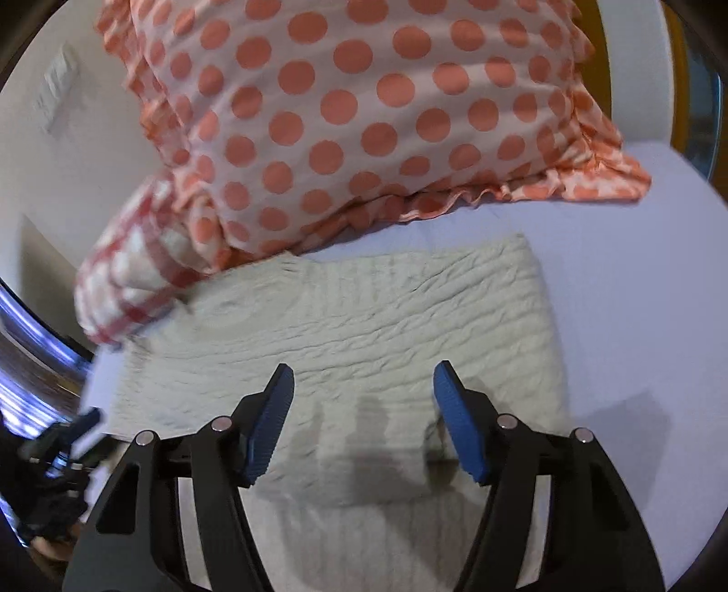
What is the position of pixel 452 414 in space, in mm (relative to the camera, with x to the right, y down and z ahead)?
(32, 43, 92)

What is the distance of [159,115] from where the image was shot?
177 mm

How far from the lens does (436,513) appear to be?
9.7 centimetres

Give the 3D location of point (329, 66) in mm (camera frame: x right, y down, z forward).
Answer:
(-24, -154, 139)

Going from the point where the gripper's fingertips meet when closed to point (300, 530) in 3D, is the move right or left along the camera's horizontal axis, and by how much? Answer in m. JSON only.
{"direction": "left", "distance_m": 0.037}

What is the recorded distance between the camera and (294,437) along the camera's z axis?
12.9cm

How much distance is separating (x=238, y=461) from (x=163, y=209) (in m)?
0.287

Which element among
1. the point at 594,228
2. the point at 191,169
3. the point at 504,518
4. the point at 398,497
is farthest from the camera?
the point at 191,169

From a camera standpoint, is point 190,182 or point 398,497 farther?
point 190,182

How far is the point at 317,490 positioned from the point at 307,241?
19.3cm

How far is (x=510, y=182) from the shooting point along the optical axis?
0.194 metres

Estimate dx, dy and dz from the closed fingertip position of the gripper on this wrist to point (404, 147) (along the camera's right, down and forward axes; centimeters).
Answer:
(2.6, -14.2, 4.7)

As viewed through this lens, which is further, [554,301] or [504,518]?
[554,301]

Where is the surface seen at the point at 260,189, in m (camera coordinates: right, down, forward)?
(-0.081, -0.084, 0.195)

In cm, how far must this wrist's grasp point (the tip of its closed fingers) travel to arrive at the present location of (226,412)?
10.0

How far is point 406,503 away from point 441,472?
22 millimetres

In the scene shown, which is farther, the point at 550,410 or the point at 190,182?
the point at 190,182

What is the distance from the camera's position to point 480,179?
0.193 meters

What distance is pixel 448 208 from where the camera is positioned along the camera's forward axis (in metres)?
0.207

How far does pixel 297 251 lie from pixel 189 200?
0.420ft

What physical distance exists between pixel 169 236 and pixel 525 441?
31.2 centimetres

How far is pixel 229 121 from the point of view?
0.161m

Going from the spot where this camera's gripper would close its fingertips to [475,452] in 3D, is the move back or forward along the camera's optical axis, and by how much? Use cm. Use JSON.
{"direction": "back", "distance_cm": 5.9}

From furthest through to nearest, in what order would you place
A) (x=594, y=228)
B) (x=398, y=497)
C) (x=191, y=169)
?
(x=191, y=169) → (x=594, y=228) → (x=398, y=497)

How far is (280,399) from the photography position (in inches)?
3.89

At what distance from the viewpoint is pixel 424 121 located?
0.163 metres
